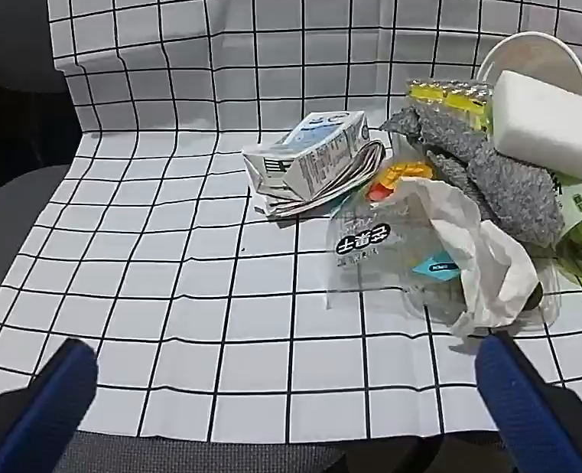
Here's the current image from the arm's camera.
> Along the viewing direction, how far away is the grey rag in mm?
323
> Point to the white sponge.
(555,134)
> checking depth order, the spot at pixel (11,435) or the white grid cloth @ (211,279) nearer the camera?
spot at pixel (11,435)
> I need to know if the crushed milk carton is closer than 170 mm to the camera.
no
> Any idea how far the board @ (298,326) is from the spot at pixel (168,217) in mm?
not in the image
